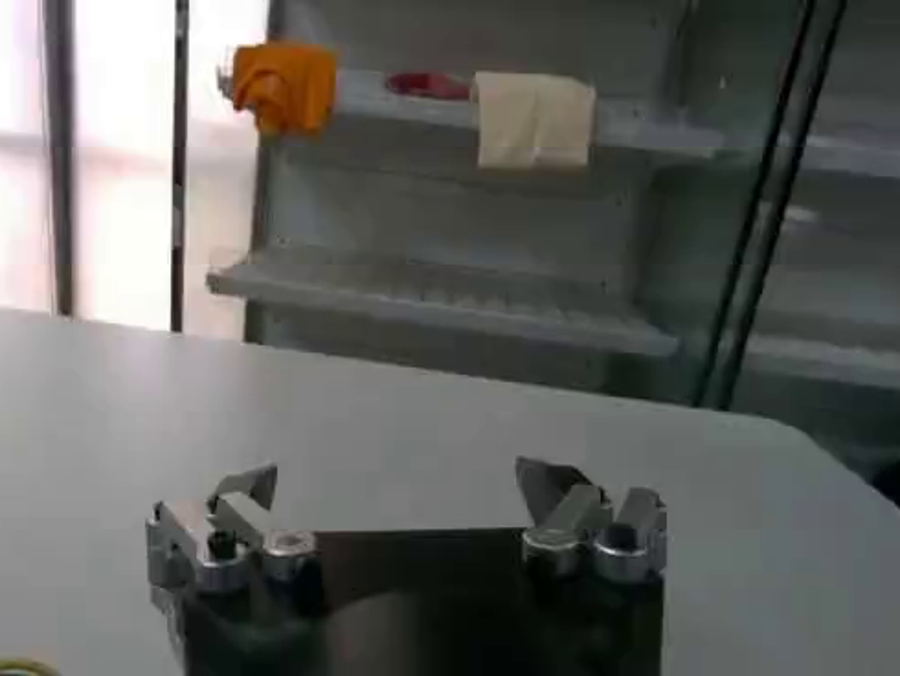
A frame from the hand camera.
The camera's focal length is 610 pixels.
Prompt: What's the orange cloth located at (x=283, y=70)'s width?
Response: Around 0.183 m

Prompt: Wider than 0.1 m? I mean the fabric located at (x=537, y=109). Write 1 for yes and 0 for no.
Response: 1

